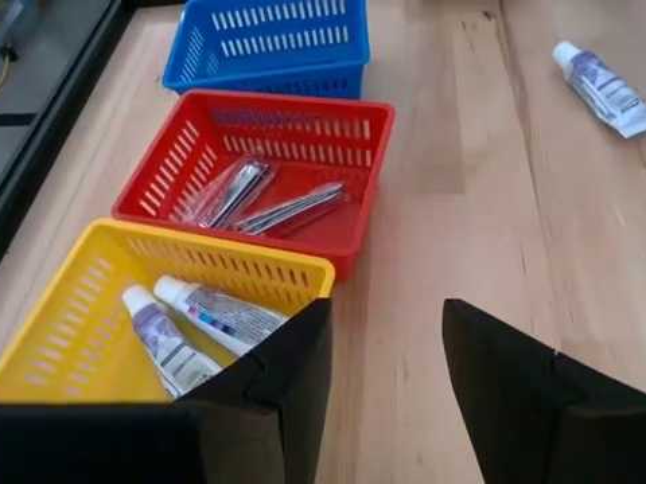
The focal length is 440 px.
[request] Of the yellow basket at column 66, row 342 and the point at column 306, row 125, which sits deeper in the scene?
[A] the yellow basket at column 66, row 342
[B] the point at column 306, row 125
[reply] [B]
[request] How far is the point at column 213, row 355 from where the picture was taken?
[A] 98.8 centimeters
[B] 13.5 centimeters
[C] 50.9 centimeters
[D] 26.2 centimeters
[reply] [D]
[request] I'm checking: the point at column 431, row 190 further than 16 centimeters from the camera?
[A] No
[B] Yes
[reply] [B]
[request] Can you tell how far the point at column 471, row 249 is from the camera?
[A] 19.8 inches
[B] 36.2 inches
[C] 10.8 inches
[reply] [C]
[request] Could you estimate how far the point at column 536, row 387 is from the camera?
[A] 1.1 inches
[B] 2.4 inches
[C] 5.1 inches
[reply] [B]
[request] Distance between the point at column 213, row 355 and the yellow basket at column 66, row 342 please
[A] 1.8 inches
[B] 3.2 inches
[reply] [B]
